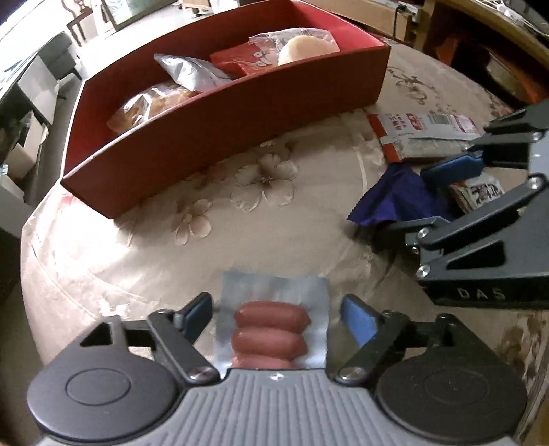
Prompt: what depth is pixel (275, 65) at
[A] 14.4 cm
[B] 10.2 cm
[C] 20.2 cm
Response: [C] 20.2 cm

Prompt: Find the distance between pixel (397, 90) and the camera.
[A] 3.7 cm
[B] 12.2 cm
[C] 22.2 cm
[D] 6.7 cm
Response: [C] 22.2 cm

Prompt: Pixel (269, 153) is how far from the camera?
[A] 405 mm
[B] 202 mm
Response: [B] 202 mm

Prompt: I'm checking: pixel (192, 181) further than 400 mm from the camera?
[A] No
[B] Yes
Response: [A] No

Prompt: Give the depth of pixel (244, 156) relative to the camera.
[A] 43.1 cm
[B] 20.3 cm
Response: [B] 20.3 cm

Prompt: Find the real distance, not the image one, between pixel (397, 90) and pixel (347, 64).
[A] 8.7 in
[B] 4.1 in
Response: [B] 4.1 in

